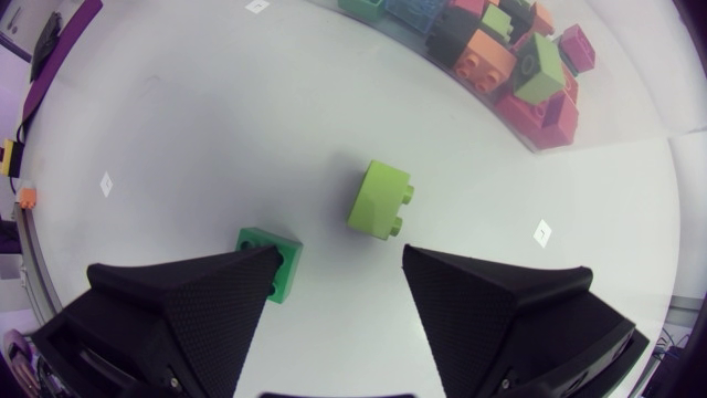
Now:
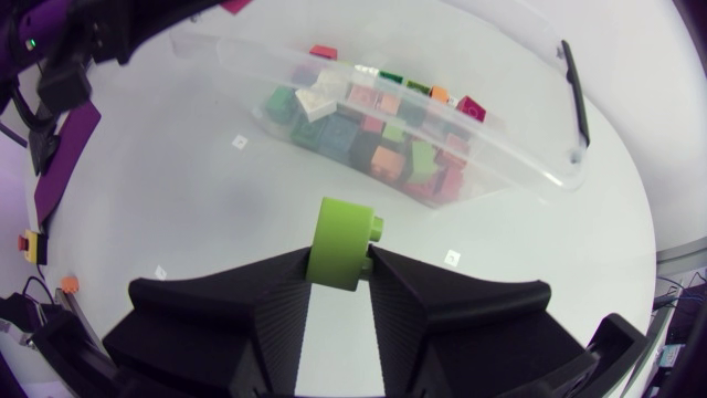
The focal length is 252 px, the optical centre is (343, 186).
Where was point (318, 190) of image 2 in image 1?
[369, 79]
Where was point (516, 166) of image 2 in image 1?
moved
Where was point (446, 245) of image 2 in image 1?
[540, 213]
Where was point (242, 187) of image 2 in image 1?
[245, 61]
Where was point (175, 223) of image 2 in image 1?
[139, 112]
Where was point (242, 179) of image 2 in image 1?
[248, 51]
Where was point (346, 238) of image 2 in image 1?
moved
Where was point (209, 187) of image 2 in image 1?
[198, 61]
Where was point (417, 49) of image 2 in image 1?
out of view
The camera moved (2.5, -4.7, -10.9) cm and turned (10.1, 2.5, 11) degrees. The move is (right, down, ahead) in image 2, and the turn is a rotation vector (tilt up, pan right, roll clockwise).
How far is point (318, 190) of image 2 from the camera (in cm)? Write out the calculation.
Same point in image 1: (369, 79)
Lens distortion: too large to triangulate
Depth by eye ≈ 27.0 cm
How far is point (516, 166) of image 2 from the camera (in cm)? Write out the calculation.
Same point in image 1: it moved, so can't triangulate
Depth by eye ≈ 9.2 cm
